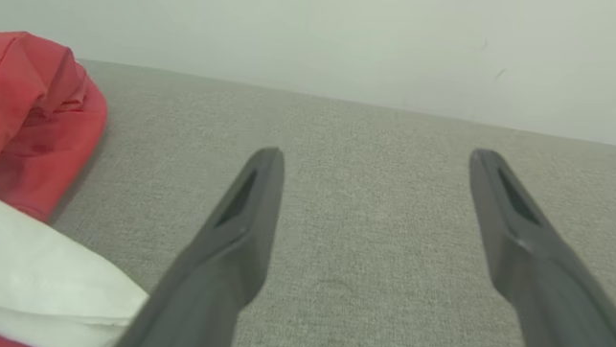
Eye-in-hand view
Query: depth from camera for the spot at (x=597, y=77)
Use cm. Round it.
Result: Estimated at 60 cm.
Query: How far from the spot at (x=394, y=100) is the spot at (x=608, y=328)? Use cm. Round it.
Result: Somewhere around 60 cm.
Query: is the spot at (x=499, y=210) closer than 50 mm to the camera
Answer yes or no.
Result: No.
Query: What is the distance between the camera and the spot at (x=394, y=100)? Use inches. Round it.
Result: About 25 in.
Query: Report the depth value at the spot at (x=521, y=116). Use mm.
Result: 643 mm.
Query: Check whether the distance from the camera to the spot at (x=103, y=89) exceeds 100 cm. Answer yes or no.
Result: No.
